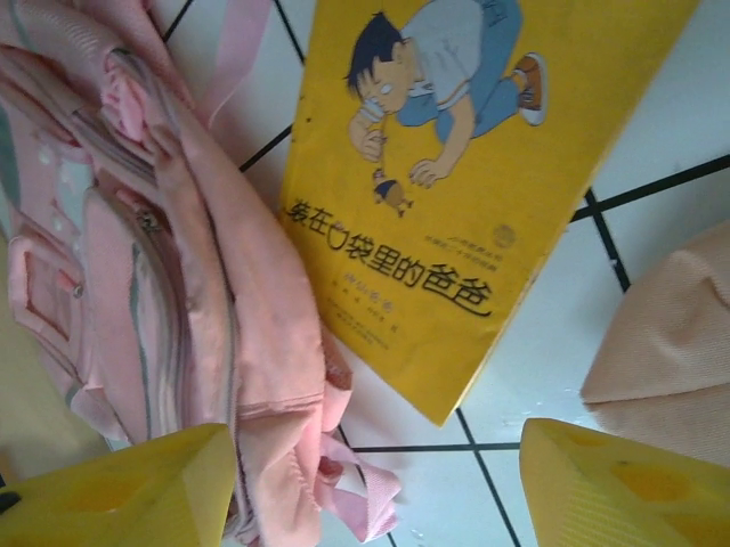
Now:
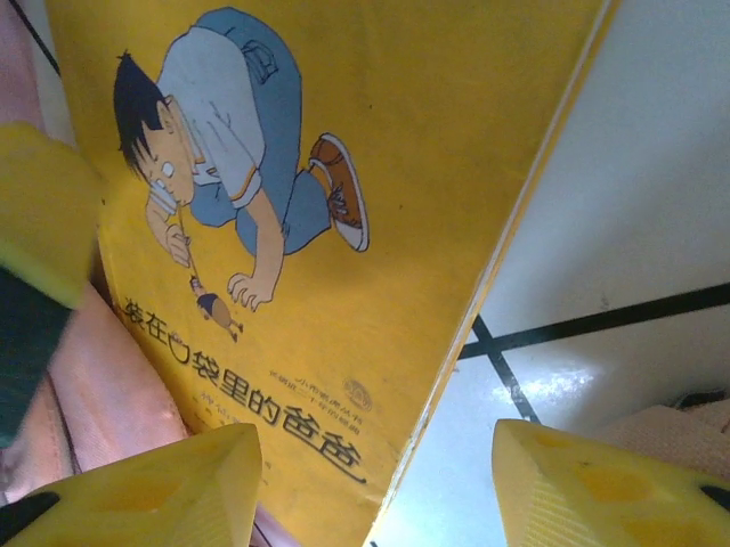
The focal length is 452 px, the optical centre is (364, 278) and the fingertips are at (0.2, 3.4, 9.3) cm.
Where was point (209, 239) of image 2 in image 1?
[405, 137]
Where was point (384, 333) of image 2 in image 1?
[539, 180]
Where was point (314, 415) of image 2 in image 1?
[456, 266]
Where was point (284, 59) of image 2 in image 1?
[513, 10]
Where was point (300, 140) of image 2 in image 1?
[509, 59]
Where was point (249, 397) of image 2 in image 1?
[396, 266]
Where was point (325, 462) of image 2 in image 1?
[455, 308]
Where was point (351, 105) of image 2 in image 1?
[553, 34]
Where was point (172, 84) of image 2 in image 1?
[415, 30]
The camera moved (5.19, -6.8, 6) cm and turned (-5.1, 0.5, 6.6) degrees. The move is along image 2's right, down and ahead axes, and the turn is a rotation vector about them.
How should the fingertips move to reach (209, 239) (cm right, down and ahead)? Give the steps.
Same point in image 1: (405, 137)
Lens distortion: small
Without the rotation = (405, 137) rotated by (5.1, -0.5, -6.6) degrees = (383, 88)
Shift in x = 383 - 209 = 174 px
Pixels from centre = 383 - 364 = 19 px
Depth = (focal length * move right - pixels from centre * move ahead) / shift = (452 * 5.19 - 19 * 6) / 174 = (2345.88 - 114) / 174 = 2231.88 / 174 = 12.8 cm
Right of the camera = (x - centre x) * depth / focal length = (209 - 364) * 12.8 / 452 = -4.4 cm
Down from the camera = (y - centre y) * depth / focal length = (239 - 278) * 12.8 / 452 = -1.1 cm
From the fingertips = (right, down, depth) - fingertips = (-4.4, -1.1, 12.8) - (0.2, 3.4, 9.3) = (-4.6, -4.5, 3.5) cm
Would the fingertips close on that exact spot? no
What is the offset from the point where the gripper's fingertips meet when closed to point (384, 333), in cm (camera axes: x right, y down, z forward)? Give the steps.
Same point in image 1: (539, 180)
Lens distortion: small
Without the rotation = (539, 180) rotated by (5.1, -0.5, -6.6) degrees = (524, 117)
Shift in y = 117 - 333 = -216 px
Pixels from centre = 117 - 278 = -161 px
Depth = (focal length * move down - pixels from centre * move ahead) / shift = (452 * (-6.8) - (-161) * 6) / (-216) = (-3073.6 - (-966)) / (-216) = -2107.6 / (-216) = 9.8 cm
Right of the camera = (x - centre x) * depth / focal length = (384 - 364) * 9.8 / 452 = 0.4 cm
Down from the camera = (y - centre y) * depth / focal length = (333 - 278) * 9.8 / 452 = 1.2 cm
From the fingertips = (right, down, depth) - fingertips = (0.4, 1.2, 9.8) - (0.2, 3.4, 9.3) = (0.2, -2.2, 0.5) cm
Would the fingertips close on that exact spot? no
